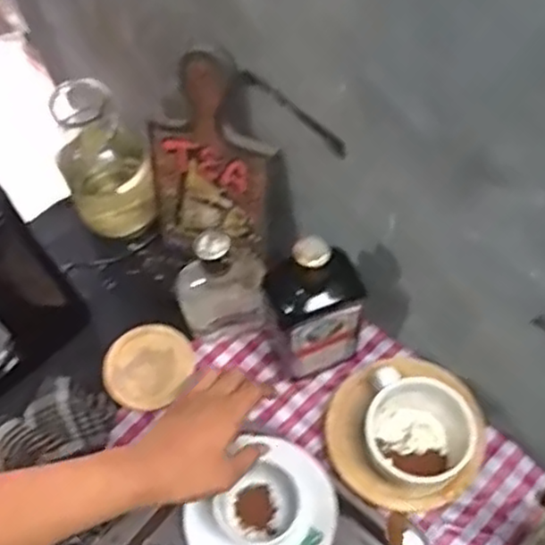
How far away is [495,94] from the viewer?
42.2 cm

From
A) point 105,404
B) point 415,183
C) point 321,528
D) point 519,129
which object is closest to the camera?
point 519,129

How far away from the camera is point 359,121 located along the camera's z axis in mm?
559

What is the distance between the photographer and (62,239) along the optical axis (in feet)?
2.949

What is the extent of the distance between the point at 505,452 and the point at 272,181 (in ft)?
1.211

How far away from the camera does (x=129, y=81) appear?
858mm

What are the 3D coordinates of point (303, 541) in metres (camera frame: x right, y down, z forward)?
(0.030, 0.265, 0.674)

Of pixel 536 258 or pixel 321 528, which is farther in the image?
pixel 321 528

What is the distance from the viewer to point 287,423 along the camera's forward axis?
0.752 m

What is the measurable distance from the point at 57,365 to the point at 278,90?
0.423 metres

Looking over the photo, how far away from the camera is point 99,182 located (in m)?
0.837

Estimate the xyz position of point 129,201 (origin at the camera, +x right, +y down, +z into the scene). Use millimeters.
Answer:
(-178, -88, 860)

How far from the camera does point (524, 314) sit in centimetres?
55.5

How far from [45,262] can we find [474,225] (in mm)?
527

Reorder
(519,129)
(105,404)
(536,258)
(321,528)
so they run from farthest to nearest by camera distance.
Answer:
(105,404) → (321,528) → (536,258) → (519,129)

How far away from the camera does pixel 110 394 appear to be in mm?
772

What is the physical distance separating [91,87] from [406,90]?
1.198 feet

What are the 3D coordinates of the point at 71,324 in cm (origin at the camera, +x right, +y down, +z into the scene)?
(-24.4, 6.4, 83.8)

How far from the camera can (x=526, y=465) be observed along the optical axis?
2.368ft

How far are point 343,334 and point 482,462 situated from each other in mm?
200

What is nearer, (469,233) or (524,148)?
(524,148)

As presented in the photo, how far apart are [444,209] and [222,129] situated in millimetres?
248

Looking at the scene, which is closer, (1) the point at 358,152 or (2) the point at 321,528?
(1) the point at 358,152
